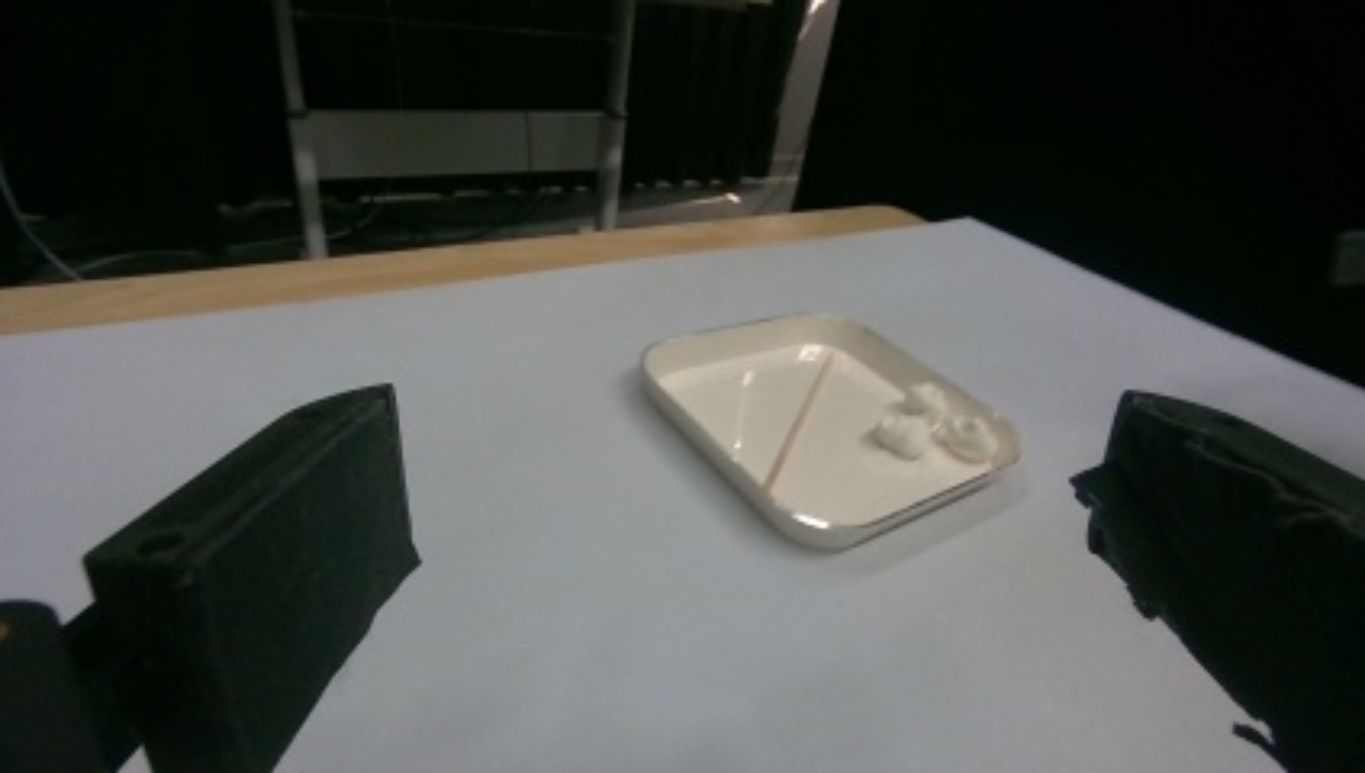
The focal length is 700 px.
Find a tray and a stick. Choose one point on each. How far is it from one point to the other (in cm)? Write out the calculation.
Tray: at (693, 349), depth ≈ 37.7 cm
Stick: at (800, 420), depth ≈ 35.3 cm
Gap in the image plane ≈ 6.5 cm
Depth gap = 37.7 − 35.3 = 2.4 cm
Distance = √(gap in the image plane² + depth gap²) = √(6.5² + 2.4²) = 6.9 cm
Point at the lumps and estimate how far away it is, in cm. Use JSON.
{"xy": [909, 433], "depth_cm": 33.8}
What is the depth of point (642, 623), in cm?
23.9
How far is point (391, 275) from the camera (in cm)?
46.1
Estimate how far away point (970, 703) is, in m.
0.231
